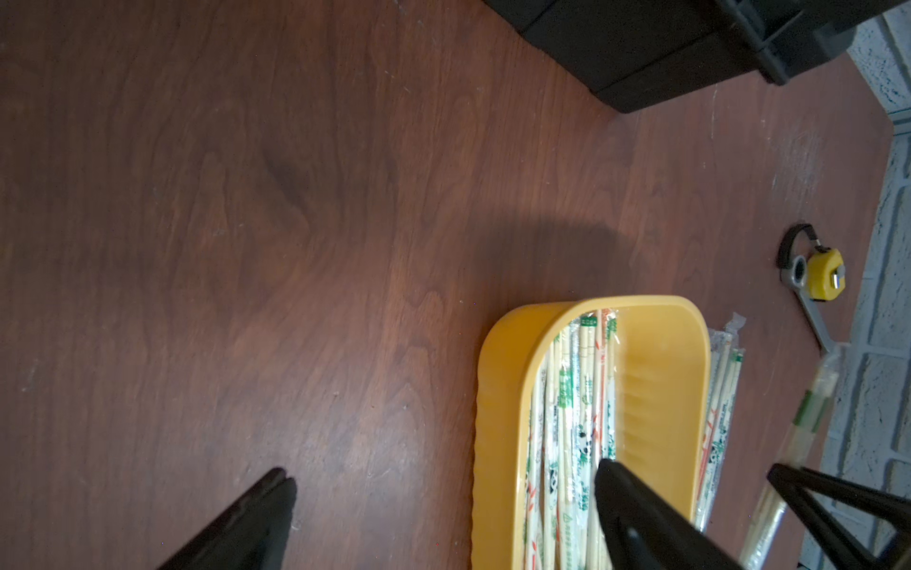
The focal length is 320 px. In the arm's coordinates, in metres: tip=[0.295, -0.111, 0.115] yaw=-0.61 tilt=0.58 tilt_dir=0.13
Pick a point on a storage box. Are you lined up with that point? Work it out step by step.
Storage box: pixel (497, 419)
Going straight down, the gripper lands at: (372, 367)
Error right in the picture ~ 0.062 m
Error up in the picture ~ -0.026 m
Picture right, in the arm's axes = (cos(yaw), sin(yaw)) = (cos(-0.61), sin(-0.61)) = (0.820, -0.573)
Picture up, in the arm's axes = (-sin(yaw), cos(yaw)) = (0.573, 0.820)
Move = error right * picture right + error up * picture up = 0.062 * (0.820, -0.573) + (-0.026) * (0.573, 0.820) = (0.036, -0.057) m
Target = tip + move = (0.295, -0.111) + (0.036, -0.057) = (0.331, -0.168) m
Length of the move = sqrt(0.036**2 + (-0.057)**2) = 0.067 m
Lined up (within 0.02 m)? 0.067 >= 0.02, so no
